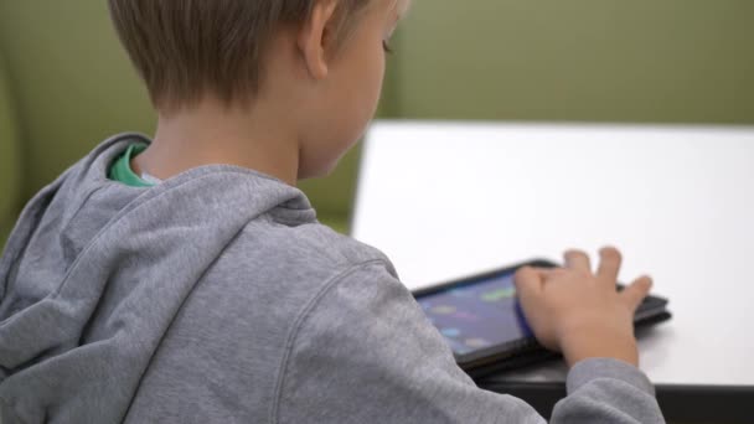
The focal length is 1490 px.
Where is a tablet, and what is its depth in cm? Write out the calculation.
Pixel: (499, 319)
Edge pixels: (429, 319), (670, 316)
Size in the image = sqrt((670 - 429)**2 + (319 - 316)**2) = 241 px
Physical size ~ 20.0 cm
Distance = focal length * physical size / size in the image = 1490 * 20.0 / 241 = 123.7 cm
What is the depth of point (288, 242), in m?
0.980
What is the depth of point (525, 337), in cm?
120.2
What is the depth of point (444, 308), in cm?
126.8
